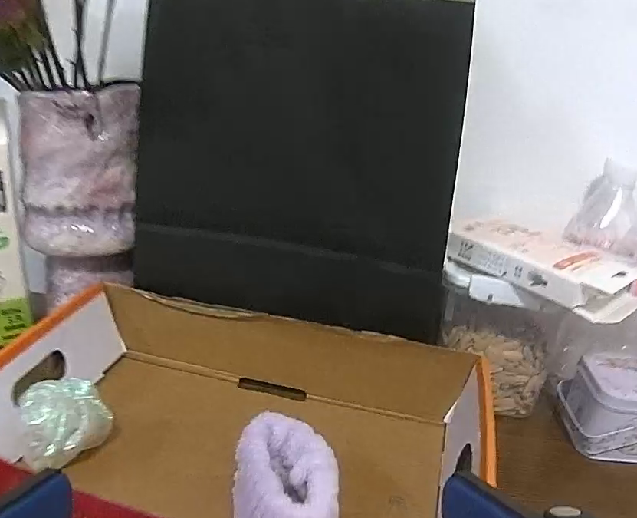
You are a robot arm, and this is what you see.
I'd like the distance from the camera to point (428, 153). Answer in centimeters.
39.4 cm
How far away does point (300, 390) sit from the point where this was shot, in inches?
18.4 in
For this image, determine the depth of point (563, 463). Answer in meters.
0.414 m
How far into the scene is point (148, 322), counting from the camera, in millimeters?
479 mm
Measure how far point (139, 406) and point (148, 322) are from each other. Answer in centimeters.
7.8 cm
